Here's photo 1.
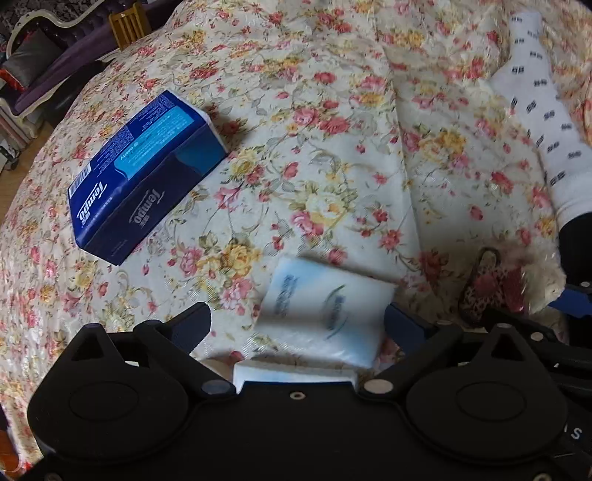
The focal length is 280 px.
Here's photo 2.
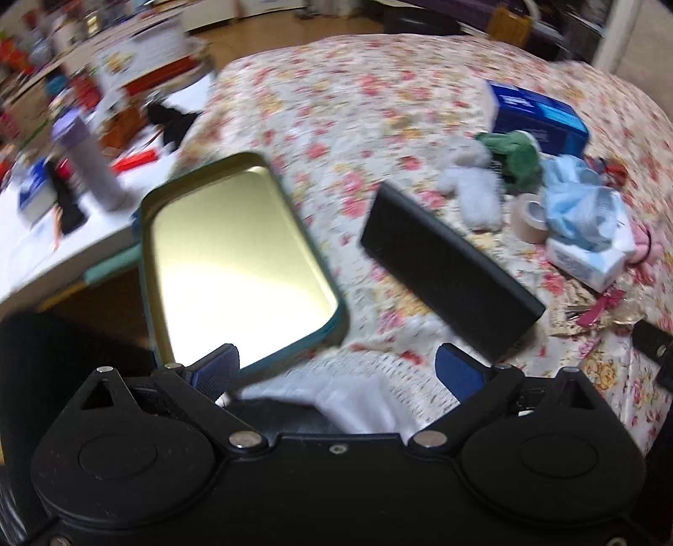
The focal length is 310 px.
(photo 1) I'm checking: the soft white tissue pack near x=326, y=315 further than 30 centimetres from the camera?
nope
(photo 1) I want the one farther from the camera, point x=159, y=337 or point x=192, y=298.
point x=192, y=298
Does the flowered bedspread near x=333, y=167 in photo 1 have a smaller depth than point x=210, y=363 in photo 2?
nope
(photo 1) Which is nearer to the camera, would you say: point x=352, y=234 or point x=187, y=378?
point x=187, y=378
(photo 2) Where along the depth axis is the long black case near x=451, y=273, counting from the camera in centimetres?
22.3
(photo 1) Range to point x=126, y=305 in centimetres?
20.0
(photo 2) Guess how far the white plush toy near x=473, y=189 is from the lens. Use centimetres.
27.3
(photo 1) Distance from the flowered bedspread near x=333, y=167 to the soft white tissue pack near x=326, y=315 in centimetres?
11.6
